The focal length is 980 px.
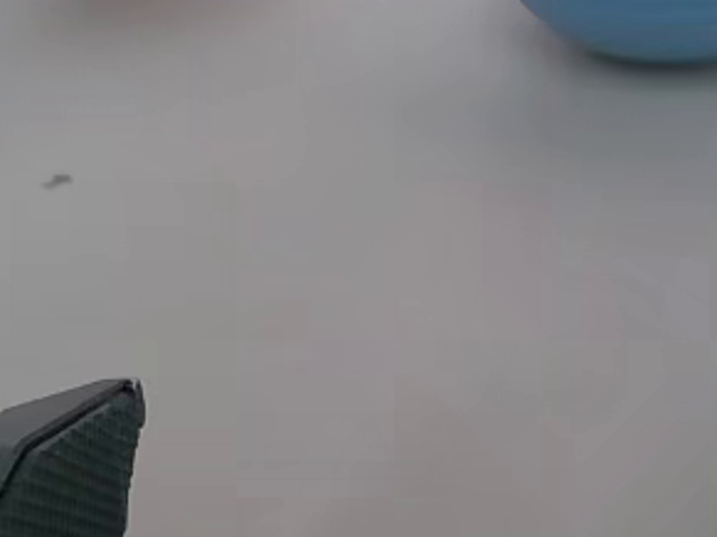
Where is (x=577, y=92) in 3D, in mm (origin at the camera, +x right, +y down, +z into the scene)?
(65, -52, 287)

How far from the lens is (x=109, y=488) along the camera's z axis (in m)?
0.09

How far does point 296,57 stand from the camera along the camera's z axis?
340 mm

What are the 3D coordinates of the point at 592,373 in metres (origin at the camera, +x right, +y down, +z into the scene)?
(0.048, 0.021, 0.196)

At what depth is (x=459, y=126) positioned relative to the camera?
283mm

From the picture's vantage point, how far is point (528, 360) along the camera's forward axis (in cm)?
20.2

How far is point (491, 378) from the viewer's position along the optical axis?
20.0 centimetres

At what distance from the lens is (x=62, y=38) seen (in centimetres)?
38.7

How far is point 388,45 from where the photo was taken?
0.34m

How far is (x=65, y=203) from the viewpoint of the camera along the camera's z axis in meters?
0.29

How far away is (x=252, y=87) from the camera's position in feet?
1.07

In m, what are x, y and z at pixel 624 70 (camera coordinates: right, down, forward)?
(0.080, -0.059, 0.291)
